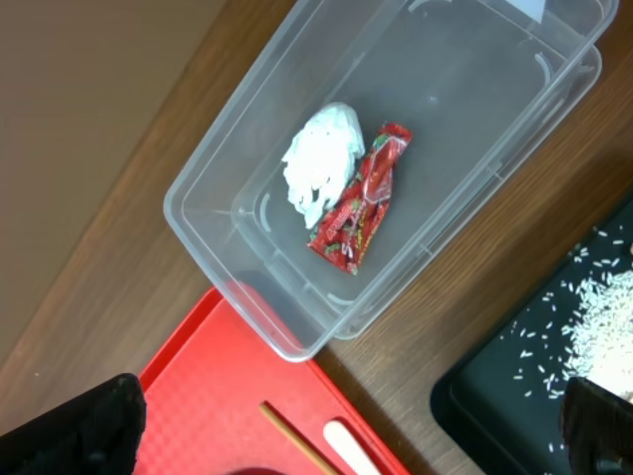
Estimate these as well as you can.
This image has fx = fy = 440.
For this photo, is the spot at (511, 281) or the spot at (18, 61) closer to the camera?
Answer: the spot at (511, 281)
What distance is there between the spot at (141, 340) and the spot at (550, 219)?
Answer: 455 millimetres
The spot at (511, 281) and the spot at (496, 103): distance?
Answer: 146 millimetres
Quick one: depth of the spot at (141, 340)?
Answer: 525 millimetres
